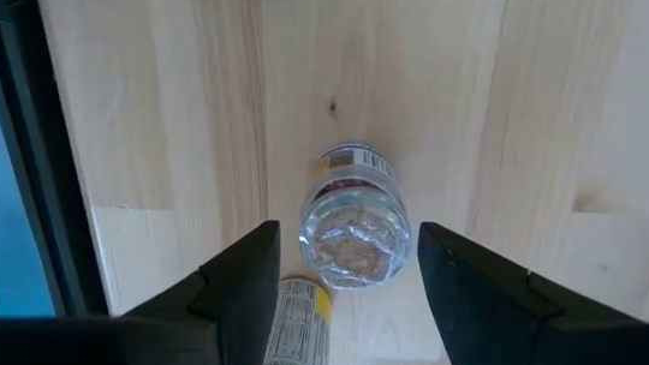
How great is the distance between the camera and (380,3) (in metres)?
0.151

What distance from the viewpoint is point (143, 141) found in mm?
179

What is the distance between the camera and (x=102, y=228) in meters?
0.200

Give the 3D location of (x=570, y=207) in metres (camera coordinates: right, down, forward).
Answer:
(0.113, 0.011, 0.180)

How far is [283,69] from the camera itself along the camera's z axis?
0.534 feet

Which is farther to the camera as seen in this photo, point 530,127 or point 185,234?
point 185,234

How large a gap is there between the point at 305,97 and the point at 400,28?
48 millimetres

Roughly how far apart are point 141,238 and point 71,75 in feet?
0.279

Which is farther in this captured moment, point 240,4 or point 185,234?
point 185,234

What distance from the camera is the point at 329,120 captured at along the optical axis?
170 millimetres

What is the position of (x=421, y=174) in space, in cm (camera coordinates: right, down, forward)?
(4.4, -0.4, 17.8)

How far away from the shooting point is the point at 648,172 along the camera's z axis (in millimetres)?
172

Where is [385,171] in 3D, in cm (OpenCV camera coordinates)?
(2.5, -0.5, 16.2)

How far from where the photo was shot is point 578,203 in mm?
179

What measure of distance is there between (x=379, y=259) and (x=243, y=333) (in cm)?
6.5

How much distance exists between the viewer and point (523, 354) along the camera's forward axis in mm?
63

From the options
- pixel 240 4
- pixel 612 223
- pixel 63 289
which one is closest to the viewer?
pixel 240 4

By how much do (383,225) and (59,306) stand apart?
0.196 metres

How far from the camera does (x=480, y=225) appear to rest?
0.611 ft

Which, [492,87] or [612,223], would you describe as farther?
[612,223]

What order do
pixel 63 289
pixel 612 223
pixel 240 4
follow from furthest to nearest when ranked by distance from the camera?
pixel 63 289, pixel 612 223, pixel 240 4

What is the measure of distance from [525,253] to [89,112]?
0.217 m

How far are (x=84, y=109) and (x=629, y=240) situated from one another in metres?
0.261
